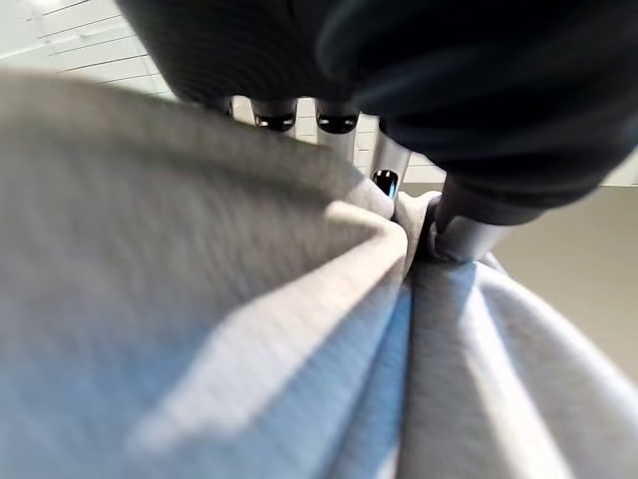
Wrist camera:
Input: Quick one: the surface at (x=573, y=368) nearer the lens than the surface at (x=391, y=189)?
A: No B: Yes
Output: B
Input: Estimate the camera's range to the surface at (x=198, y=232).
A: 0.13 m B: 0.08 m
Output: B
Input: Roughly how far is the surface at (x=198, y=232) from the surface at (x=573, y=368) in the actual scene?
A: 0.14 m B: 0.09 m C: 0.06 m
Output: B
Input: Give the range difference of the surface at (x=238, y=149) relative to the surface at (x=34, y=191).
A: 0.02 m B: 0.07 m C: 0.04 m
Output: A
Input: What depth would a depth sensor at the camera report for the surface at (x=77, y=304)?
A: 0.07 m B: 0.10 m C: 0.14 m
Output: A
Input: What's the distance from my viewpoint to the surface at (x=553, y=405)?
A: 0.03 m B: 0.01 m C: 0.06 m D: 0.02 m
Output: C
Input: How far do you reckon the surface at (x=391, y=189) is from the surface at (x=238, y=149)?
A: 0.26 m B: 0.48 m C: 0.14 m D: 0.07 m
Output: D
